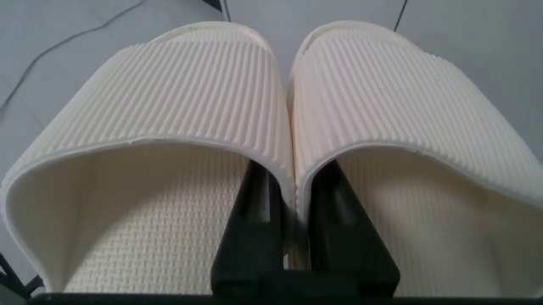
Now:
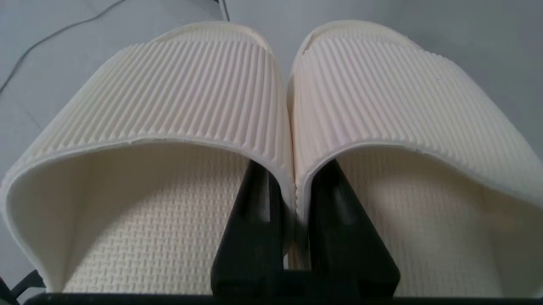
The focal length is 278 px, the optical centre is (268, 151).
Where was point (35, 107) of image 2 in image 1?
[42, 113]
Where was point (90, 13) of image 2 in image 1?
[97, 22]
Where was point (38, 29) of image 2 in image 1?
[47, 37]
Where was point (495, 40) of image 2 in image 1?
[497, 43]
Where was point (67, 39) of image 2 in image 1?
[74, 47]
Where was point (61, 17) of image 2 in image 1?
[69, 25]
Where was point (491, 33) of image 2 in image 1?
[493, 36]
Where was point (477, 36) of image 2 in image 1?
[479, 40]
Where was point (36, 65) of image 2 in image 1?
[44, 73]
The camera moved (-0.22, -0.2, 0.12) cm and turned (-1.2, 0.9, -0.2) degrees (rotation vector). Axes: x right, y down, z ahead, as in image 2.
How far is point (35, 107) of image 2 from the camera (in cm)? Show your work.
Same point in image 1: (42, 113)
Lens distortion: small
Corrected for the turn = (42, 113) rotated by (1.2, -0.9, 0.2) degrees = (34, 106)
Parallax in x = 34 - 35 = -1 px, too small to triangulate
Depth ≈ 86.4 cm
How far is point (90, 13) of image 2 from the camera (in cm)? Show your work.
Same point in image 1: (97, 22)
Lens distortion: small
Corrected for the turn = (97, 22) rotated by (1.2, -0.9, 0.2) degrees = (90, 13)
Parallax in x = 90 - 90 = 0 px, too small to triangulate
Depth ≈ 102.3 cm
